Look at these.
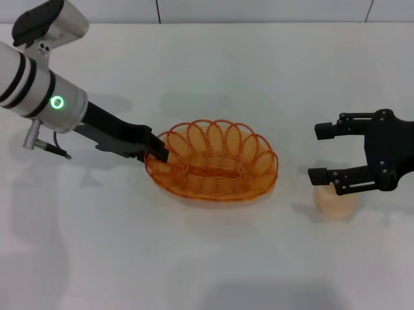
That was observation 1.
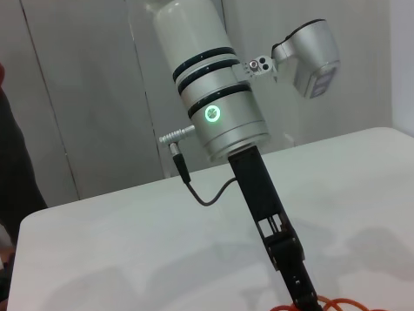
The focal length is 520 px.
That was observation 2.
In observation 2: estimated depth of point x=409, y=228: 58.8 centimetres
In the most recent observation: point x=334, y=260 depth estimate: 55.2 centimetres
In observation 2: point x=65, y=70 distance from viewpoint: 184.7 centimetres
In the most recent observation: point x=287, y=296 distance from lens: 50.8 centimetres
